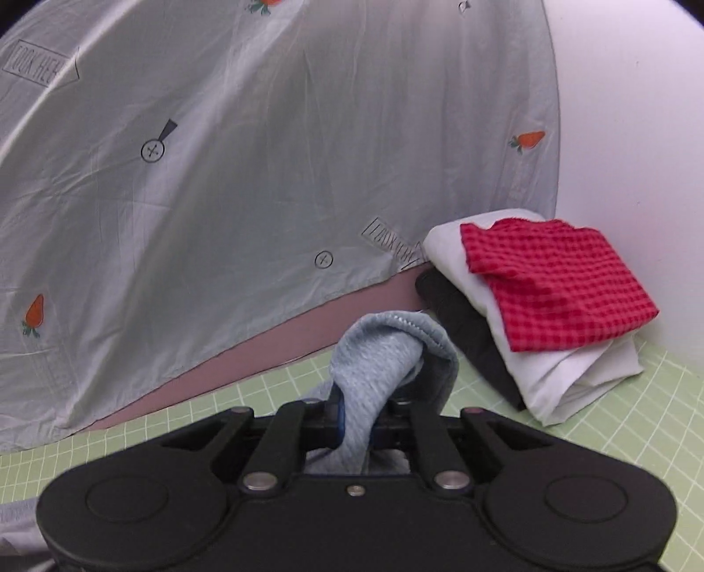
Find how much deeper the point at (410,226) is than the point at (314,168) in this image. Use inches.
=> About 4.5 in
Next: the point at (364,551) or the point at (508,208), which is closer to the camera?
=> The point at (364,551)
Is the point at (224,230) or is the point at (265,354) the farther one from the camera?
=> The point at (265,354)
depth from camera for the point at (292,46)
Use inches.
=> About 11.1 in
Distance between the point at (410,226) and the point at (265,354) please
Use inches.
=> About 11.7 in
